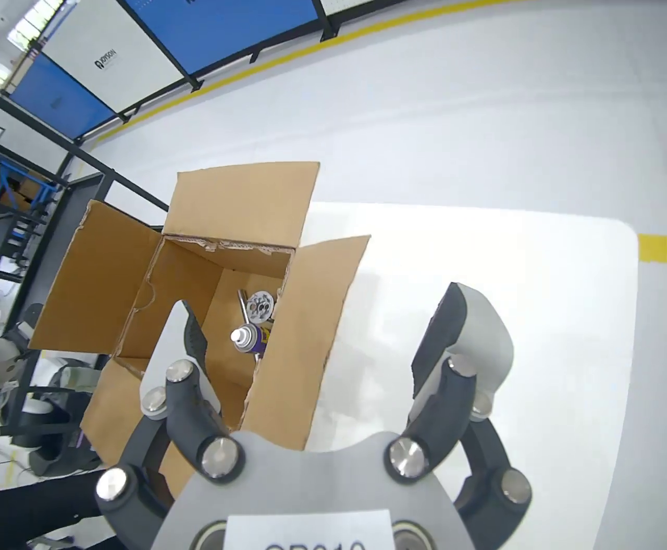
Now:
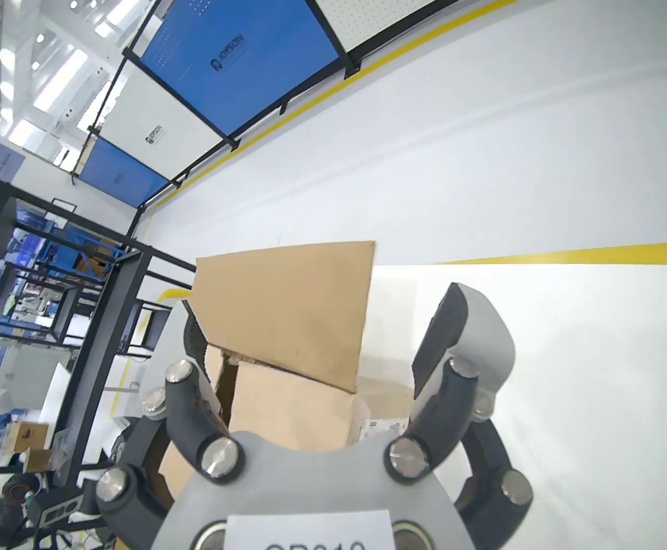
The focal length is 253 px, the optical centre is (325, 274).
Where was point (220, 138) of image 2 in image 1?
[180, 75]
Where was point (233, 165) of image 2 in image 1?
[193, 107]
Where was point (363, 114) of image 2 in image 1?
[335, 81]
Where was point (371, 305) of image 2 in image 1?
[315, 227]
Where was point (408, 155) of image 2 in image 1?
[368, 129]
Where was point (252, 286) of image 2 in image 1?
[232, 188]
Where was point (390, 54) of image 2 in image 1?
[368, 28]
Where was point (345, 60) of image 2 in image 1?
[324, 23]
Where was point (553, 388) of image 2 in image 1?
[418, 273]
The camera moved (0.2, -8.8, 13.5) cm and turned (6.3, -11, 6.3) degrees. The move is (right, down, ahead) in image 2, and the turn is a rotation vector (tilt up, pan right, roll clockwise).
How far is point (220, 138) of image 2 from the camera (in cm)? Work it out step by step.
Match in image 1: (180, 75)
Lens distortion: too large to triangulate
Estimated depth ≈ 269.2 cm
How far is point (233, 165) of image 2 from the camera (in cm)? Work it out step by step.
Match in image 1: (193, 107)
Lens distortion: too large to triangulate
Estimated depth ≈ 255.6 cm
